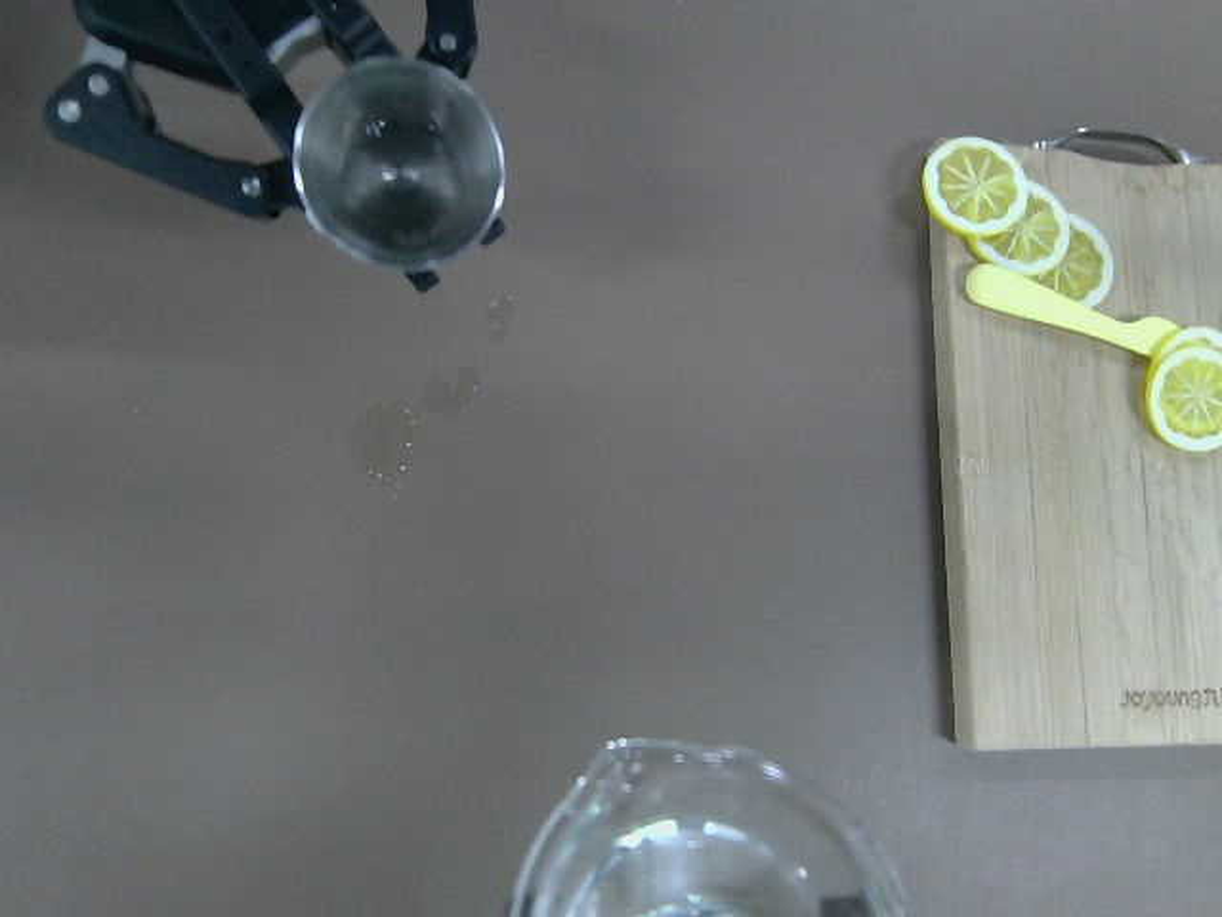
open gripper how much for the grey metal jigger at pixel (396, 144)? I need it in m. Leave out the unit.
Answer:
0.048
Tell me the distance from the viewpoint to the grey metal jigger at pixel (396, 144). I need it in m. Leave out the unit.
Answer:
0.222
